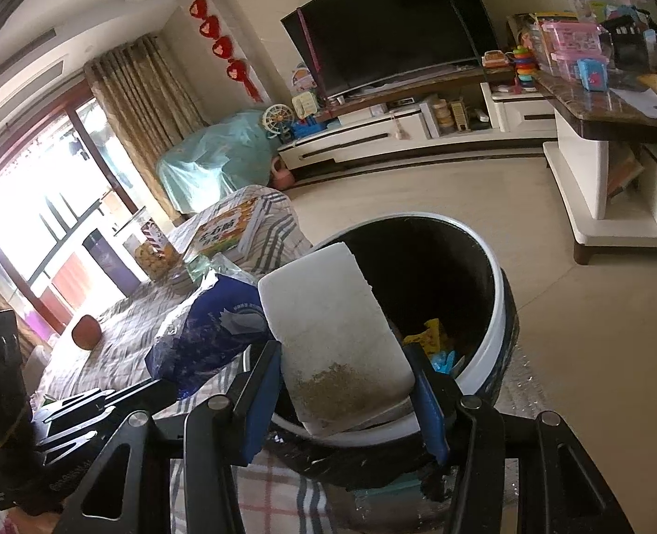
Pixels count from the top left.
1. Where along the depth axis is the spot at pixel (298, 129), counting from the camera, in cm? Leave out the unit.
189.1
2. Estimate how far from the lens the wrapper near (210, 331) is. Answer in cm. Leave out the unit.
15.2
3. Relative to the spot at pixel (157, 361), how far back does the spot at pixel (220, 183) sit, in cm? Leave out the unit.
169.2
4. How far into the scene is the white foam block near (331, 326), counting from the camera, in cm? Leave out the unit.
11.2
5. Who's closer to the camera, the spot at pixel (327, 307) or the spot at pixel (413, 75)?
spot at pixel (327, 307)
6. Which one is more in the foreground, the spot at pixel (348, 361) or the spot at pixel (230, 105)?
spot at pixel (348, 361)
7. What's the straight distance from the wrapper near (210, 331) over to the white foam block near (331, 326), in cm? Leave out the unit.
8.1
